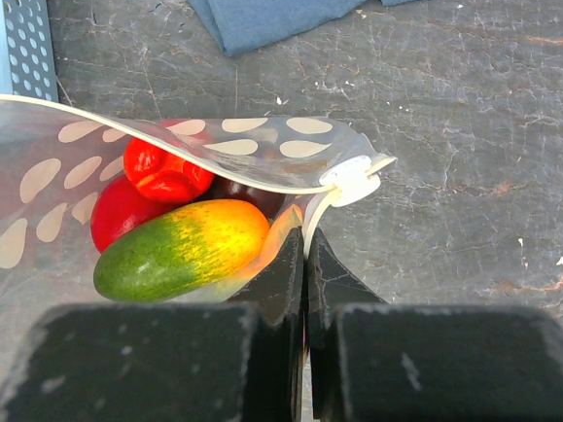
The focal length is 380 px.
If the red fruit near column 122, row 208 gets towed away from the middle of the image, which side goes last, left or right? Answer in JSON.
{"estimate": "right"}
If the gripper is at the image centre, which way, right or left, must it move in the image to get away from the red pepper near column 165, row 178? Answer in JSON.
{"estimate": "right"}
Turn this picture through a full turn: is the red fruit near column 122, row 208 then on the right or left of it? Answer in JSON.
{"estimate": "left"}
